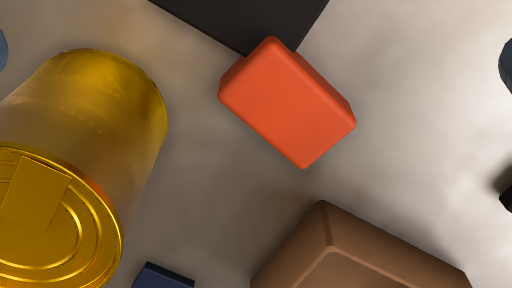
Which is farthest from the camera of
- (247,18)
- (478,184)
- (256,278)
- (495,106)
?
(256,278)

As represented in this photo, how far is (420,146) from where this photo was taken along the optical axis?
0.679ft

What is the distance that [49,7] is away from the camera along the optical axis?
17.6 centimetres

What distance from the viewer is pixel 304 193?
0.221 m

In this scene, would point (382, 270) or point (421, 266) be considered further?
point (421, 266)

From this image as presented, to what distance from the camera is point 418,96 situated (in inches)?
7.65

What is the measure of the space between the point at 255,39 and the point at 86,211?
0.285ft

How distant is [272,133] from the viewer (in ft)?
0.586

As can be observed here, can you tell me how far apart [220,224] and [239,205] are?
1.6cm

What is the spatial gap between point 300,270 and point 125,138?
10.2 centimetres

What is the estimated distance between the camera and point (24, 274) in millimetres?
143

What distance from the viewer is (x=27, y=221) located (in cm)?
13.0

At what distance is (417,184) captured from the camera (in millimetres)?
218

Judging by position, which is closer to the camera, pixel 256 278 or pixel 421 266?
pixel 421 266

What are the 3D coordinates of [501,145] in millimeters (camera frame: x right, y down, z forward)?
(114, 1, 207)

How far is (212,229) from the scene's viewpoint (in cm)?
23.3

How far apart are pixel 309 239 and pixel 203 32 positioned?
0.348 ft

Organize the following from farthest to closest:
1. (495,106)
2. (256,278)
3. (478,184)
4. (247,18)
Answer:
(256,278)
(478,184)
(495,106)
(247,18)

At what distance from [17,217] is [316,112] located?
4.26 inches

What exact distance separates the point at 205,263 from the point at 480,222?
0.146 m

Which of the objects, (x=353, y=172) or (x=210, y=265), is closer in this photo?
(x=353, y=172)

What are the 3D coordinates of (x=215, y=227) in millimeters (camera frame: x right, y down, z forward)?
(-21, 43, 232)

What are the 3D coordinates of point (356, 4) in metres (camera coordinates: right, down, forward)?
(0.039, -0.055, 0.175)
